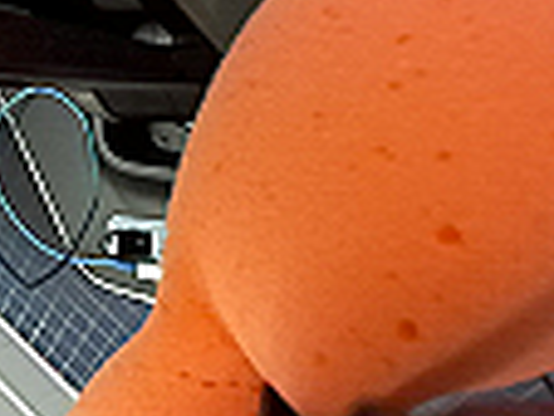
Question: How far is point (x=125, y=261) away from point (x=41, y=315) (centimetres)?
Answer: 66.0

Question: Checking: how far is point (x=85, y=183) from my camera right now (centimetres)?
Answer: 43.0

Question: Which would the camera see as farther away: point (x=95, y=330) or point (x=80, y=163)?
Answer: point (x=95, y=330)

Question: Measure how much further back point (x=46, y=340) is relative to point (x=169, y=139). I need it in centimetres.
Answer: 49.2

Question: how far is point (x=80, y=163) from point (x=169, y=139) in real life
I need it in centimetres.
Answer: 9.6

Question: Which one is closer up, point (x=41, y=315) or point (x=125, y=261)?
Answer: point (x=125, y=261)

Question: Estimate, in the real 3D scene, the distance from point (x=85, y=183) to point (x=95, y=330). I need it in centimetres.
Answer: 56.0

